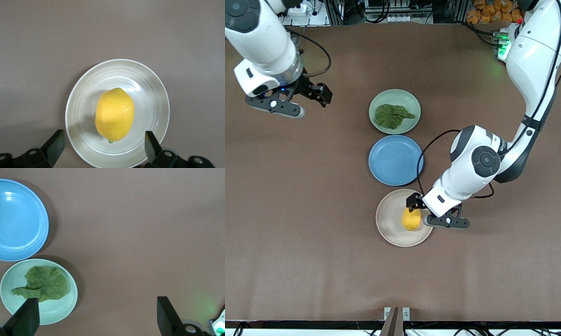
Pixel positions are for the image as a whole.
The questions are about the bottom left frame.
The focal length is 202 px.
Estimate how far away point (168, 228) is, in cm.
51.0
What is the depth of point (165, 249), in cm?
52.6
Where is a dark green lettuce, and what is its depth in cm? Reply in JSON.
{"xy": [43, 284], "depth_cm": 52.7}
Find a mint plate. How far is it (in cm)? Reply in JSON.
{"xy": [70, 300], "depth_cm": 53.9}
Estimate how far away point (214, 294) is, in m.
0.57
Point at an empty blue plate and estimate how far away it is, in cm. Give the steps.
Location: (4, 218)
Opposite edges: (5, 179), (5, 260)
Apparent span = 260 - 179 = 81 px
Actual span ~ 19.7 cm
Depth = focal length * actual span / apparent span = 202 * 19.7 / 81 = 49.1 cm
